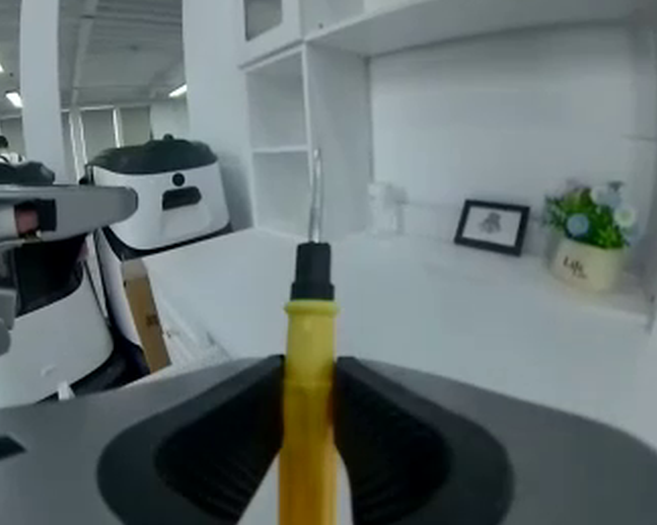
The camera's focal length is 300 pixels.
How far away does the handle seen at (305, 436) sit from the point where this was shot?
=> Depth: 107 mm.
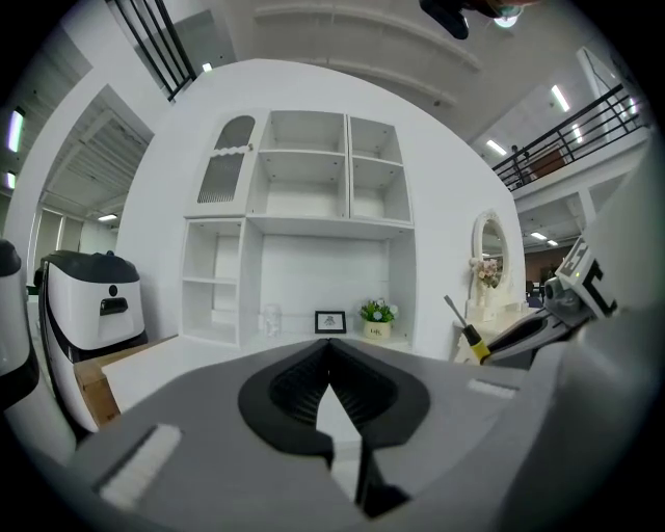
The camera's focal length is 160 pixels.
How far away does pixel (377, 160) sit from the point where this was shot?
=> Depth: 633 mm.
